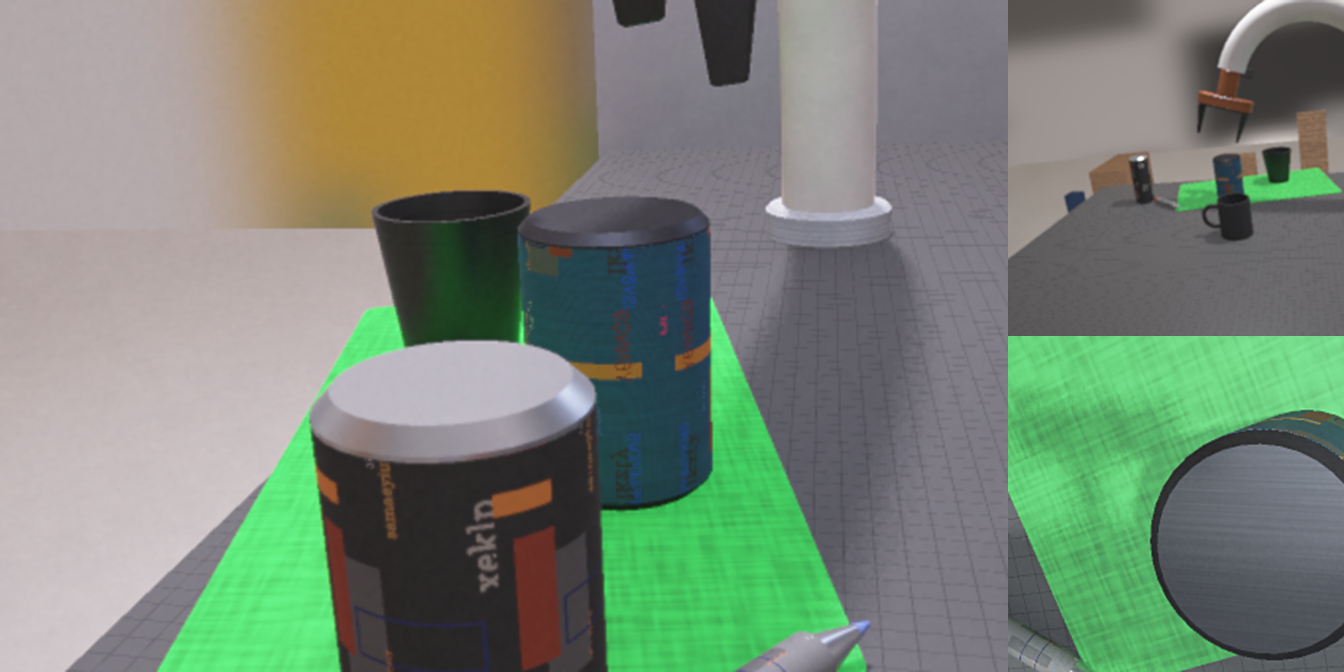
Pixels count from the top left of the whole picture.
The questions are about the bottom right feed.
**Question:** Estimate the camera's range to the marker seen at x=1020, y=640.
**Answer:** 35.2 centimeters, roughly.

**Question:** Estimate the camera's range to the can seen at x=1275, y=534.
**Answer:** 20.0 centimeters, roughly.

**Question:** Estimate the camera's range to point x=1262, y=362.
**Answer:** 30.0 centimeters, roughly.

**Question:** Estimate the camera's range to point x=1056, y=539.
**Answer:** 35.1 centimeters, roughly.

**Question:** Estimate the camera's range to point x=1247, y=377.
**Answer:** 30.3 centimeters, roughly.

